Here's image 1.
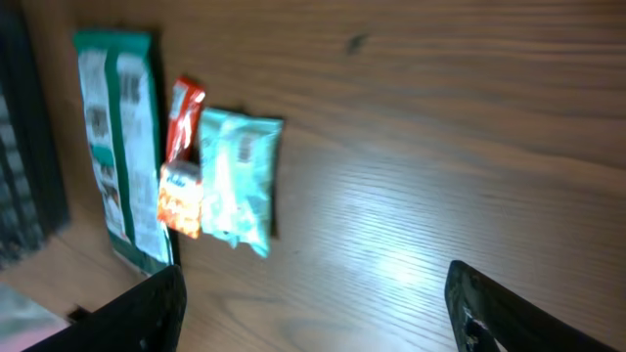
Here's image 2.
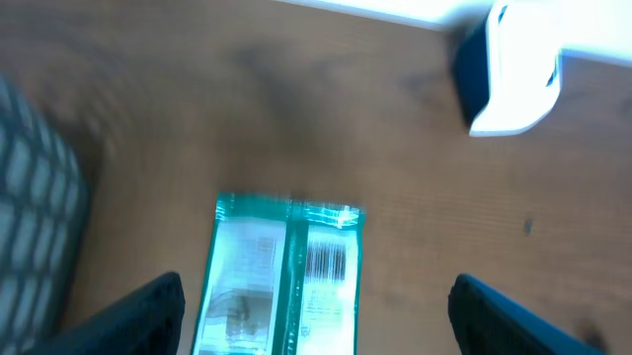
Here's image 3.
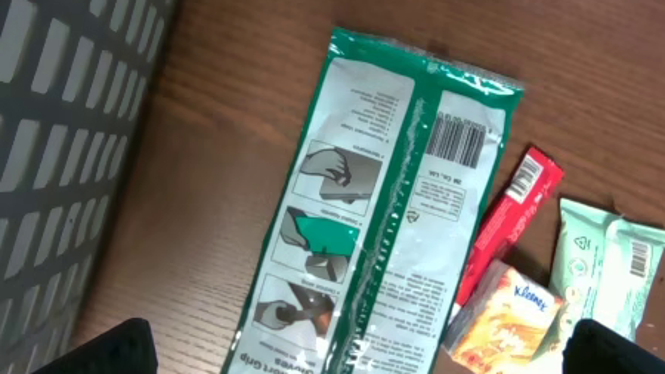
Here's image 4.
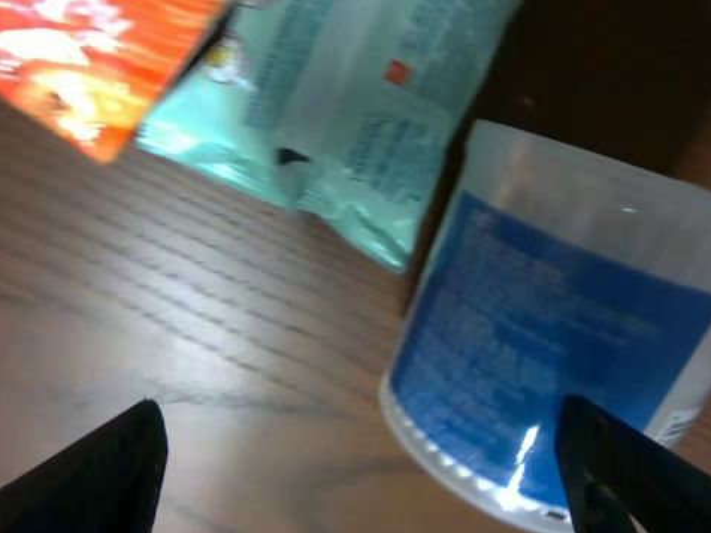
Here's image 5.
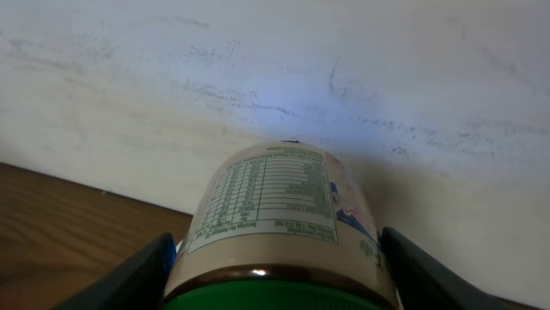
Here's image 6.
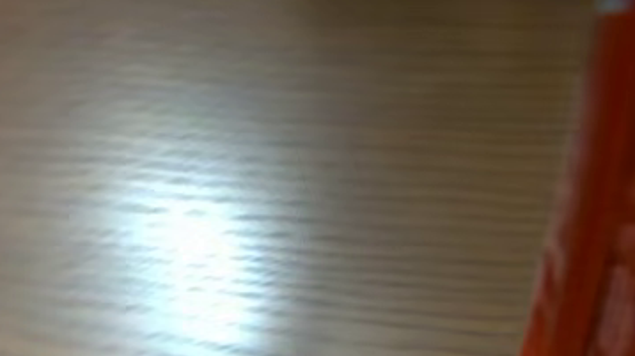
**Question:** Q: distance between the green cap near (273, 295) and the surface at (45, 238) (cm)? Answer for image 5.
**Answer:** approximately 28.9 centimetres

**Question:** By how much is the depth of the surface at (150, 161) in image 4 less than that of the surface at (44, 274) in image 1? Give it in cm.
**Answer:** 46.6 centimetres

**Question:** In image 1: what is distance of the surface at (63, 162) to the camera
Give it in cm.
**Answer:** approximately 46.5 centimetres

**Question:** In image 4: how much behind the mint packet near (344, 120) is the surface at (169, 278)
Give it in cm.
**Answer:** approximately 3.8 centimetres

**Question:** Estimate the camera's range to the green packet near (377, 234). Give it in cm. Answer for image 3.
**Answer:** approximately 32.2 centimetres

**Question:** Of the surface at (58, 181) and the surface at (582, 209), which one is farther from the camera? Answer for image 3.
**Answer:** the surface at (582, 209)

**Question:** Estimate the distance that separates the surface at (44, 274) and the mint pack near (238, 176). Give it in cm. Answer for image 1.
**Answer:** approximately 59.6 centimetres

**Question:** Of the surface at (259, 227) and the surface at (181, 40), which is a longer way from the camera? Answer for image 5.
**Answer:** the surface at (181, 40)

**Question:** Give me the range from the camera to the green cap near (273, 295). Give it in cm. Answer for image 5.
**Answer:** approximately 5.9 centimetres

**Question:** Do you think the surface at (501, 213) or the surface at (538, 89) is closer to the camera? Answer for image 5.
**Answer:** the surface at (538, 89)

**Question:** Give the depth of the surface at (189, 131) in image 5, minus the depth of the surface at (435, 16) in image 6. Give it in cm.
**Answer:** 2.6 centimetres

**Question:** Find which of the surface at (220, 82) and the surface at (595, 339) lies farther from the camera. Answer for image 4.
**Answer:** the surface at (220, 82)

